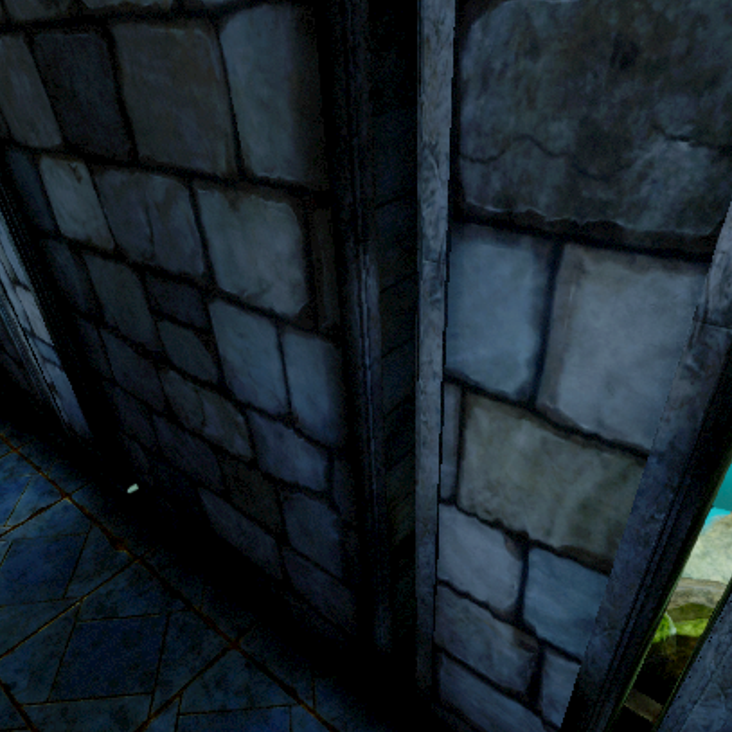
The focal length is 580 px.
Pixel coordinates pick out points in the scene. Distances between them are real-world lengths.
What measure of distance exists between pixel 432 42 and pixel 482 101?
0.16 m

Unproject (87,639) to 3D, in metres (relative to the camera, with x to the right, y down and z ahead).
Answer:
(-1.75, 1.72, 3.32)

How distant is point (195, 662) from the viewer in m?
3.17

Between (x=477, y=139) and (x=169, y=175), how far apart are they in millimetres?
1278

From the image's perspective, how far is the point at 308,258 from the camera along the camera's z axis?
1.89m

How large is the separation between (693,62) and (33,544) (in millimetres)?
4621

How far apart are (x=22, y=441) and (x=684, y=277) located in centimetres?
558

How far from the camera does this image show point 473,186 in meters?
1.40

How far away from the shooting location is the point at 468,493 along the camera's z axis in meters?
1.86

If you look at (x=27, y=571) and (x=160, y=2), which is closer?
(x=160, y=2)

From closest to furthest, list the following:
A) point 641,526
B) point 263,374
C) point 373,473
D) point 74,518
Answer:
1. point 641,526
2. point 373,473
3. point 263,374
4. point 74,518

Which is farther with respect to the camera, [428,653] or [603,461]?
[428,653]

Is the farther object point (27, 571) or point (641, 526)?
point (27, 571)

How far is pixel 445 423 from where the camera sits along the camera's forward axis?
1795 millimetres

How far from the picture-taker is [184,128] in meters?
2.00

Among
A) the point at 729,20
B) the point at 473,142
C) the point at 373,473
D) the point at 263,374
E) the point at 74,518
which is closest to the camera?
the point at 729,20

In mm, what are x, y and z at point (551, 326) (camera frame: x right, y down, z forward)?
(440, -85, 1436)

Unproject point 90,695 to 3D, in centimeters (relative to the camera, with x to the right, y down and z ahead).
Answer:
(-158, 189, 301)

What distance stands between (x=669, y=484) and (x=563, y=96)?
88cm

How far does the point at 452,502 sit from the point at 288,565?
145cm

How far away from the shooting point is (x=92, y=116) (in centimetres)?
233

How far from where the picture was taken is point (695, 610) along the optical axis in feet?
29.9

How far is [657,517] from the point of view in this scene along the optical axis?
1.43 m
